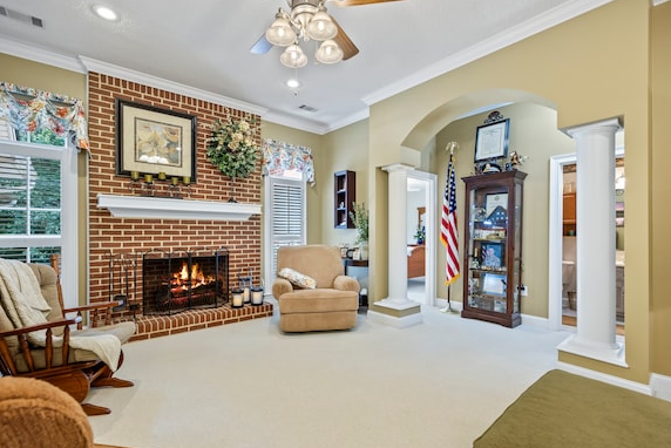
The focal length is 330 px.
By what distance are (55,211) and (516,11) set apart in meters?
4.82

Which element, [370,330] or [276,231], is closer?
[370,330]

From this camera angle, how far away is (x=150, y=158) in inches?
158

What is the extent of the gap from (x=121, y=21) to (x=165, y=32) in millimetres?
352

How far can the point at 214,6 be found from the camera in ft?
8.81

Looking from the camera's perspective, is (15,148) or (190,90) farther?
(190,90)

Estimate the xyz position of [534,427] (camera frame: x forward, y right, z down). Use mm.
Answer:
(1306, 775, 795)

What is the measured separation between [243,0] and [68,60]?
2.28m

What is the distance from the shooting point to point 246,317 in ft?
13.8

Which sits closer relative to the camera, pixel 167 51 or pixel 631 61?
pixel 631 61

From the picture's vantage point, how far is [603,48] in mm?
2554

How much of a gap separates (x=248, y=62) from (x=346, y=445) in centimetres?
361

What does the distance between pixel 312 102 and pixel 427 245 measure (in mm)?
2754

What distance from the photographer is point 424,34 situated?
3067 mm

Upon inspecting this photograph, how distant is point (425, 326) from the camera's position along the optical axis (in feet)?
13.3

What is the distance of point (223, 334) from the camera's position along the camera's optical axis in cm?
364

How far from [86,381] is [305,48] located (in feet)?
10.8

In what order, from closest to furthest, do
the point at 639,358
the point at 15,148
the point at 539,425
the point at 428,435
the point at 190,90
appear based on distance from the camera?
the point at 539,425 → the point at 428,435 → the point at 639,358 → the point at 15,148 → the point at 190,90

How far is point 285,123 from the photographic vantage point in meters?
5.40

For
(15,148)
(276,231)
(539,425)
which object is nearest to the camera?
(539,425)

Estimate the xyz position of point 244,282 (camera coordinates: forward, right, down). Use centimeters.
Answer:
(461, -128, 82)

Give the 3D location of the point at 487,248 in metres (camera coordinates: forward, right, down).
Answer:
(4.49, 2.04, 0.32)

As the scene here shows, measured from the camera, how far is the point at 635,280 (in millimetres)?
2391
